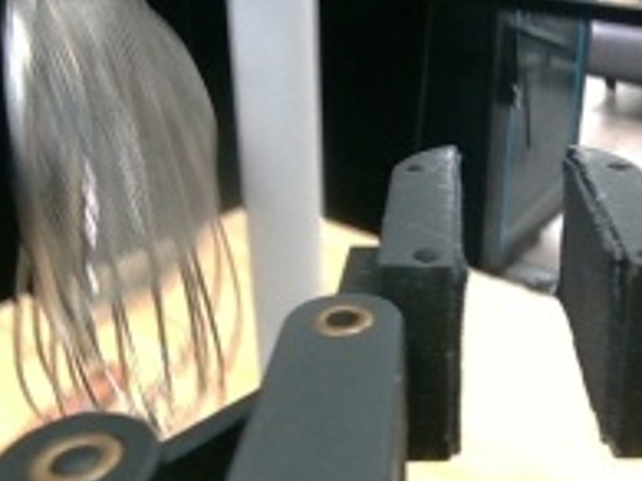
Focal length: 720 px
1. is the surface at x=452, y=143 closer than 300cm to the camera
Yes.
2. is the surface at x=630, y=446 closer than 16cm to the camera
Yes.
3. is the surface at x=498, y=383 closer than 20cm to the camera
No.
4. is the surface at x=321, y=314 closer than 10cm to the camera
Yes.
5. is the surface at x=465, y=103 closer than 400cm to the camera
Yes.
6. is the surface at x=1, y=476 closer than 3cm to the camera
No.
